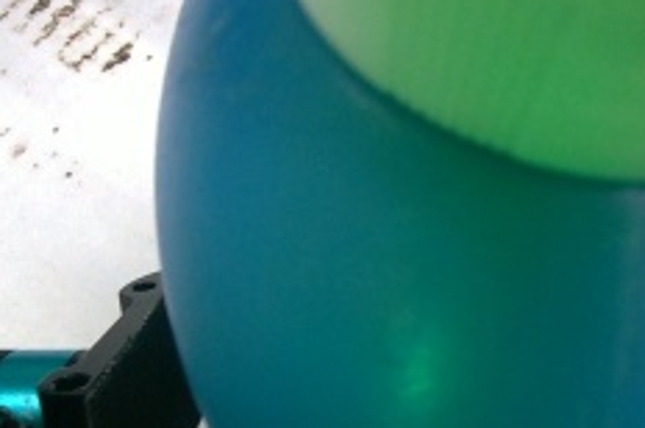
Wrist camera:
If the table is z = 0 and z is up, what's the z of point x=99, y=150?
about 0.0 centimetres
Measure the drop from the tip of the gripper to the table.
about 9.3 centimetres
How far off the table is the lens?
about 19.8 centimetres
